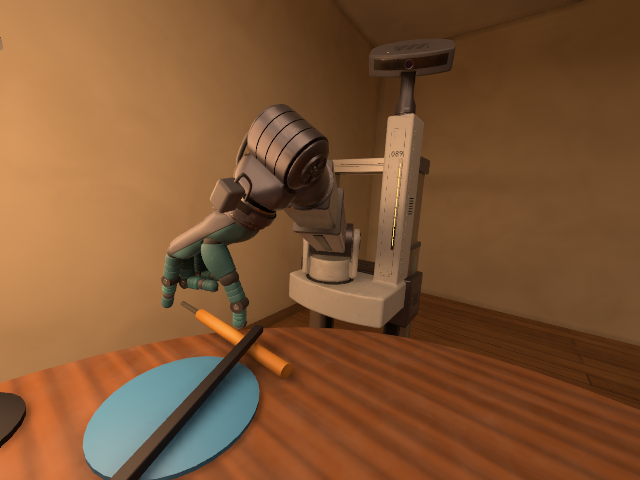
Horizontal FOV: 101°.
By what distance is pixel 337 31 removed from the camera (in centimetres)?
234.5

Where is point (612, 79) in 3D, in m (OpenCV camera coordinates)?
(2.279, -1.251, 2.066)

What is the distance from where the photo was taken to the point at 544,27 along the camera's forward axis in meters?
2.26

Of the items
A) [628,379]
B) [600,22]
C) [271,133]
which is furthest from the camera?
[600,22]

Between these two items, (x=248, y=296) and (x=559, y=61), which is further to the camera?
(x=559, y=61)

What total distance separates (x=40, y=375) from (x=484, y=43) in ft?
11.68

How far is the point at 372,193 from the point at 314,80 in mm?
1533

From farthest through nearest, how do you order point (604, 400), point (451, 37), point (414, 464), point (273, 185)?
point (451, 37), point (604, 400), point (414, 464), point (273, 185)

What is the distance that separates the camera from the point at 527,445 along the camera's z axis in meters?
0.34

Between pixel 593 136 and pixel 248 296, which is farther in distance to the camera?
pixel 593 136

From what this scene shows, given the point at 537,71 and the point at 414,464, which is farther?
the point at 537,71

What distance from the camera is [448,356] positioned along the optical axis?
1.712 ft

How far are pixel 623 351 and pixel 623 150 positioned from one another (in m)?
1.56

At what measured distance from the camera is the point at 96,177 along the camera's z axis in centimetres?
114.5

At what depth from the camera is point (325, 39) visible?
2230mm

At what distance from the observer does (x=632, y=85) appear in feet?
6.59

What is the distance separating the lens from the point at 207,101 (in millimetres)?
1491

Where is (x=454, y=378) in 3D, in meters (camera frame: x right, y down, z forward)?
(0.232, 0.239, 0.458)

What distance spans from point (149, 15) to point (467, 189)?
9.167ft

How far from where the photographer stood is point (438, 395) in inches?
16.38

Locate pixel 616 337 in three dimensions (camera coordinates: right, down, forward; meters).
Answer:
(2.467, 0.811, 2.206)

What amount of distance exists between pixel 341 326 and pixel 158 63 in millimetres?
2060

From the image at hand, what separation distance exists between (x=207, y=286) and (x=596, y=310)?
125.94 inches
